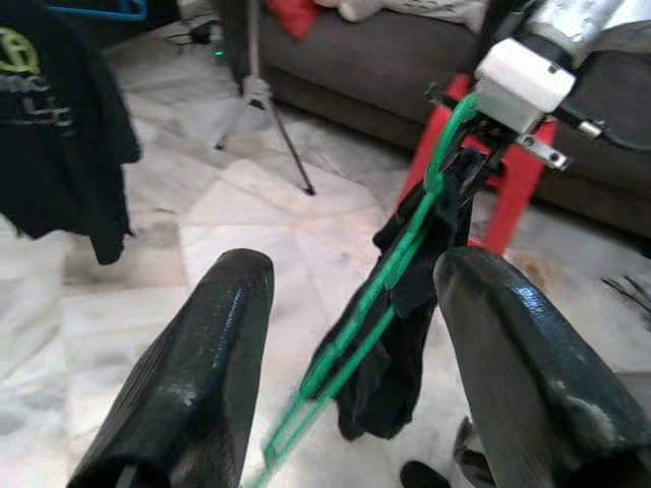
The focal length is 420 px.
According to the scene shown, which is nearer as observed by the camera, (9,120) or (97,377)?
(9,120)

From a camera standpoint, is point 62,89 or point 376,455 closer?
point 62,89

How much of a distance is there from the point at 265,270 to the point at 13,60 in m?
0.760

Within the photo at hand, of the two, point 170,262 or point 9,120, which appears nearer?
point 9,120

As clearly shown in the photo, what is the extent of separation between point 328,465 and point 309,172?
915mm

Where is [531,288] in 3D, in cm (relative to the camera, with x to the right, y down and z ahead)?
(3.7, 0.9, 7.5)

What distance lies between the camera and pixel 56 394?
0.872 meters

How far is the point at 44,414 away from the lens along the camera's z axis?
846 millimetres

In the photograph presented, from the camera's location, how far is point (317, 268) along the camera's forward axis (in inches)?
45.26

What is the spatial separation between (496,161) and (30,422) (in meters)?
1.014

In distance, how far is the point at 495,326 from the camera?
0.071 metres

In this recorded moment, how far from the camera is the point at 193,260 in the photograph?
1.125 metres

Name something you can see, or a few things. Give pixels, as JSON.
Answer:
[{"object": "hanger", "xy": [391, 280]}]

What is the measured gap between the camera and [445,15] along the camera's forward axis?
1.217m

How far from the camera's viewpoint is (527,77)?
8.33 inches

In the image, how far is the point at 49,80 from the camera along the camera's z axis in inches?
25.57

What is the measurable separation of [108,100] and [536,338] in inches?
31.43

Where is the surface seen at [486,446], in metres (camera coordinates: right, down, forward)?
(0.029, 0.038, 0.076)
